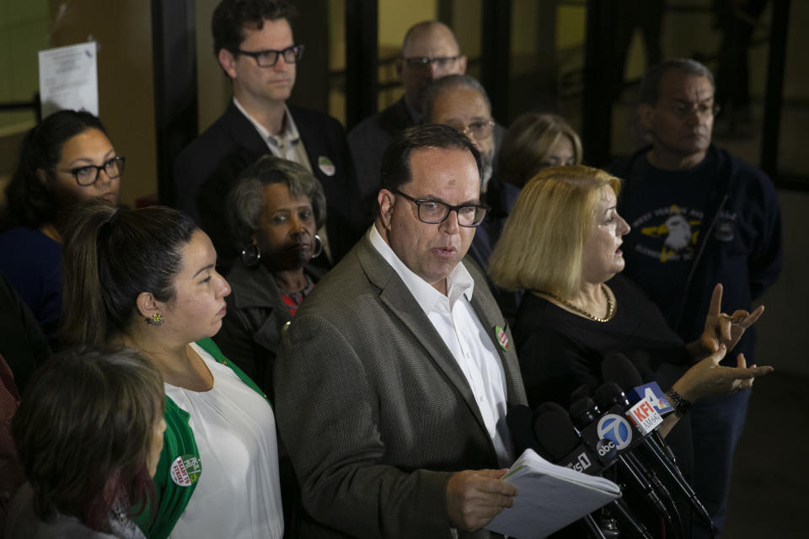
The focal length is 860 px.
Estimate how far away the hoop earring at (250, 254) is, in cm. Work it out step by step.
Edge pixels: (251, 244), (251, 267)
Actual span parallel to the image plane ~ 6.9 cm
Apparent span = 267 - 244 = 23 px
Depth = focal length * actual span / apparent span = 860 * 6.9 / 23 = 258.0 cm
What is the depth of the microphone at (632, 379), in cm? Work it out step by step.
Edge pixels: (603, 363), (710, 524)
Actual span parallel to the image plane ~ 42.7 cm
Apparent span = sqrt((710 - 603)**2 + (524 - 363)**2) = 193 px
Depth = focal length * actual span / apparent span = 860 * 42.7 / 193 = 190.3 cm
